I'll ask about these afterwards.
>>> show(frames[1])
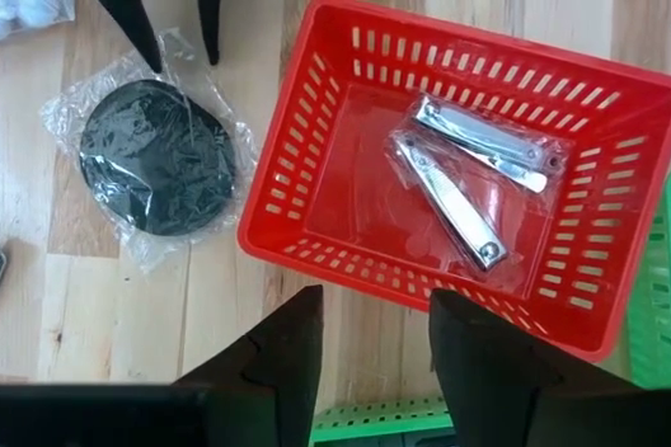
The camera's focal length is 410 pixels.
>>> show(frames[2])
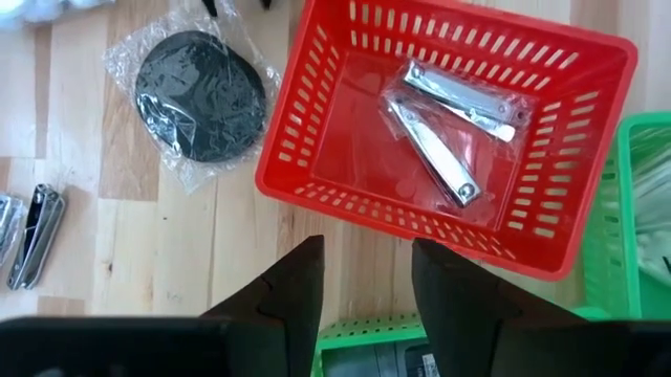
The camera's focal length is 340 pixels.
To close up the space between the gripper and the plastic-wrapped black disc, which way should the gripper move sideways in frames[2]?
left
